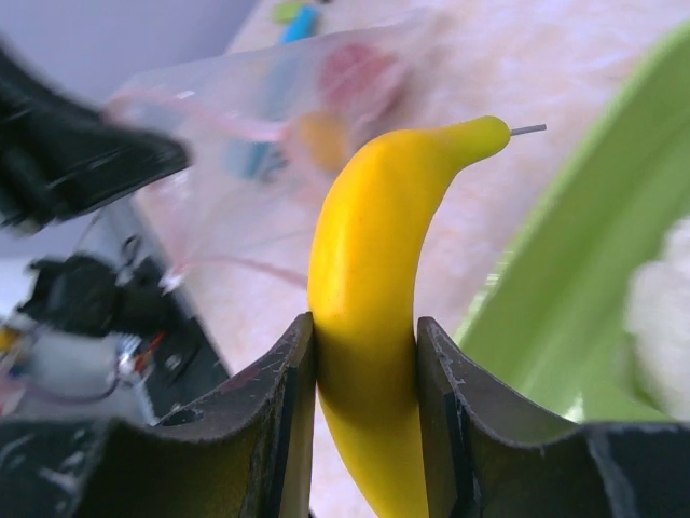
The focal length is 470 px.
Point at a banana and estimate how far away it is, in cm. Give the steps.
Position in the image: (391, 183)
Edges: (350, 471), (424, 130)
Span in pixels = sqrt((424 - 350)^2 + (471 - 130)^2) = 349 px
Physical span: about 10.7 cm
Depth = focal length * physical span / span in pixels = 470 * 10.7 / 349 = 14.4 cm
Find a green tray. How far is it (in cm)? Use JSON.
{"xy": [648, 173], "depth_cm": 32.2}
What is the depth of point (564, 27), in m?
0.399
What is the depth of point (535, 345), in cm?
33.3
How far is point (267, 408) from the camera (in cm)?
7.8
